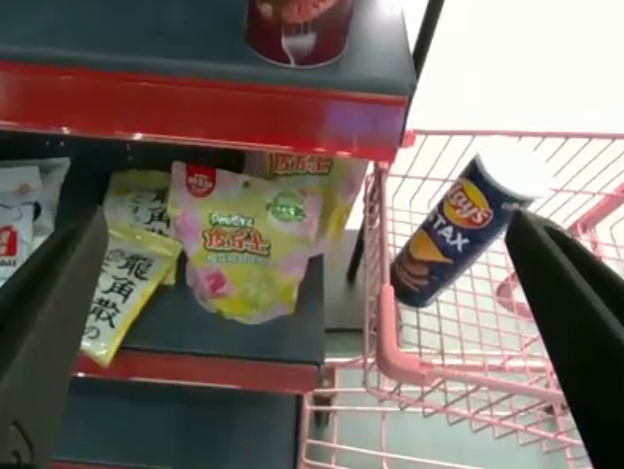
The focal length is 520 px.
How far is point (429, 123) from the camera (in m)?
1.838
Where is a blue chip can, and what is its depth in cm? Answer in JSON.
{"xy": [505, 180], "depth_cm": 43.5}
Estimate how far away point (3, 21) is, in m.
0.329
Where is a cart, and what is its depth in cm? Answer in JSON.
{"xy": [451, 436], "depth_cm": 114.8}
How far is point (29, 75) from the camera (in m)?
0.308
